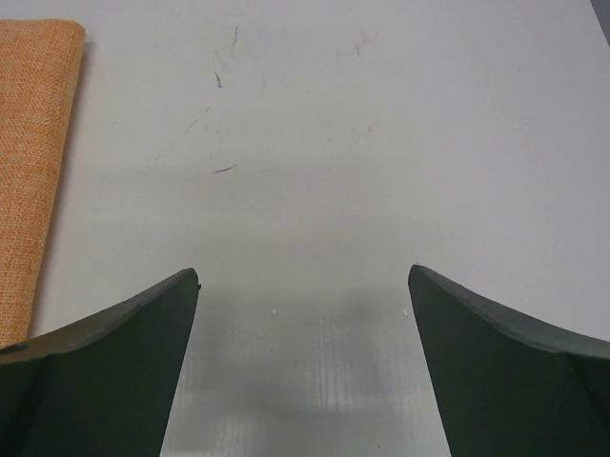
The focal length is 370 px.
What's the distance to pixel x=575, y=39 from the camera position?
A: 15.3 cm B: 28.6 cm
B: 28.6 cm

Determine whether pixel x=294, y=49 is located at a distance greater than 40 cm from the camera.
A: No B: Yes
A: No

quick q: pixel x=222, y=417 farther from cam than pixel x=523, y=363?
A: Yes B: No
A: Yes

